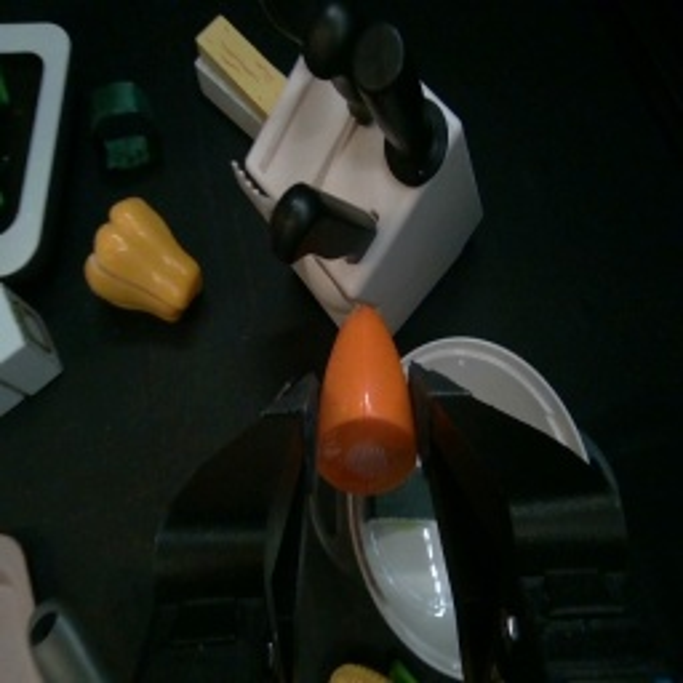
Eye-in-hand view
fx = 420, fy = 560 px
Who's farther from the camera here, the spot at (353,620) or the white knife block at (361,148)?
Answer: The more distant is the spot at (353,620).
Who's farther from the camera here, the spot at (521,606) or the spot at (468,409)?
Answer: The more distant is the spot at (468,409).
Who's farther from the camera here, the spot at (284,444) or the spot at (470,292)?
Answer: The more distant is the spot at (470,292).
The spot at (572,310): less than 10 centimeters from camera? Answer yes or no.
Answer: no
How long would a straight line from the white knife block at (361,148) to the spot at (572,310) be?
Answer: roughly 15.9 centimeters
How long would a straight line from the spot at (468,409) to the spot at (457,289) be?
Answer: Roughly 13.1 centimeters.
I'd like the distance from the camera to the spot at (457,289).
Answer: 23.0 centimeters or so.
